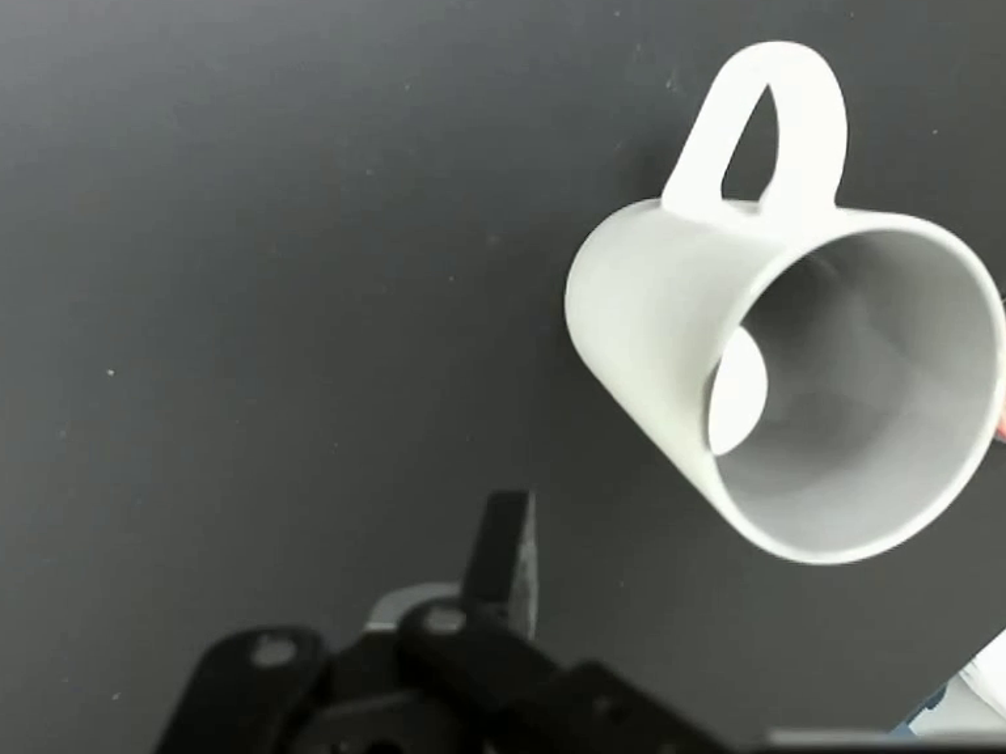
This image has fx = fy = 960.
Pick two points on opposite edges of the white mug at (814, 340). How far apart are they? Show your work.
Real size ≈ 12.5 cm
Edges: (672, 173), (950, 501)
Size in the image = sqrt((950 - 672)^2 + (501 - 173)^2) = 430 px
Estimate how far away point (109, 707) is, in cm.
31.8
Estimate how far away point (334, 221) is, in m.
0.29
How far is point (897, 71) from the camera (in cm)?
34.5
